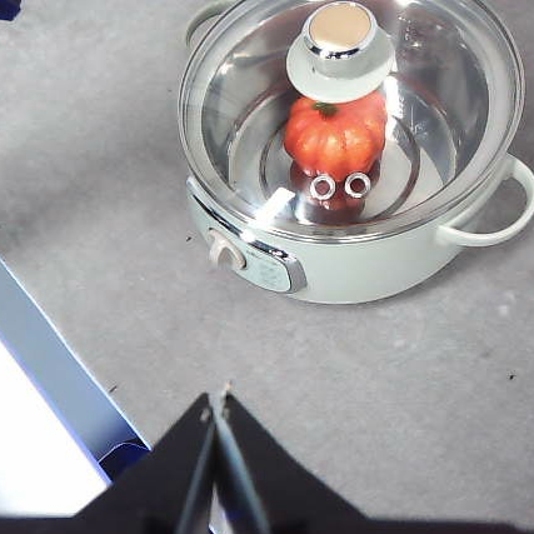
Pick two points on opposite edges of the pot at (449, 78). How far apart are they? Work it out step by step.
True size ≈ 22.0 cm
Edges: (184, 151), (507, 151)
Size in the image = 507 − 184 = 323 px
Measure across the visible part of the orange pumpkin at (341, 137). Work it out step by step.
True size ≈ 7.7 cm
Edges: (284, 141), (385, 134)
Size in the image = √((385 − 284)² + (141 − 134)²) = 101 px
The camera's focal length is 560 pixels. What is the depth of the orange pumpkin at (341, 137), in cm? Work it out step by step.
Distance = focal length × true size ÷ size in the image = 560 × 7.7 ÷ 101 = 42.7 cm
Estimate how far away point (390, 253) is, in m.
0.384
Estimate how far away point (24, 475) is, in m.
0.490
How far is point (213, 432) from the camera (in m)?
0.111
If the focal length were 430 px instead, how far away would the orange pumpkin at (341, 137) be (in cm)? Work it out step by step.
Distance = focal length × true size ÷ size in the image = 430 × 7.7 ÷ 101 = 32.8 cm
